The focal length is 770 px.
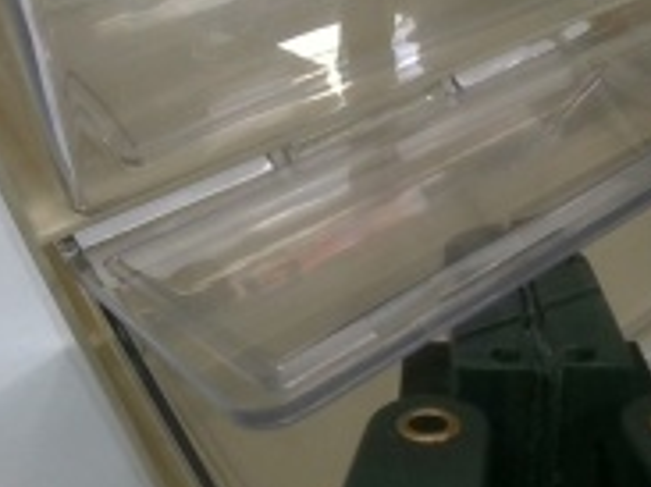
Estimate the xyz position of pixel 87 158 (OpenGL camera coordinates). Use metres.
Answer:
(-0.041, 0.015, -0.143)

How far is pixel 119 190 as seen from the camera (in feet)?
0.43

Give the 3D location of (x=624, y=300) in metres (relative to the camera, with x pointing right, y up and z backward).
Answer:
(0.113, -0.022, -0.280)

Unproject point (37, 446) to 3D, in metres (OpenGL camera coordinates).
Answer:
(-0.091, -0.065, -0.260)

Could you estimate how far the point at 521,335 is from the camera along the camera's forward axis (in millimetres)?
87

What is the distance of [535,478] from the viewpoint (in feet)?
0.27

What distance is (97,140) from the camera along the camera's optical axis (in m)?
0.14

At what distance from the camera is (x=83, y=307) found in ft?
0.45

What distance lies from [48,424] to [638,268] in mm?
220

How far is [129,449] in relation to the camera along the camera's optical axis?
25.6 centimetres

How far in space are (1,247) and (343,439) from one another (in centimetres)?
16.6

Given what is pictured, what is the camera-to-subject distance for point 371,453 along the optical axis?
2.74 inches

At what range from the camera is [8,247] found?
1.071ft

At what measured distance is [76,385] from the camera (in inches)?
10.87
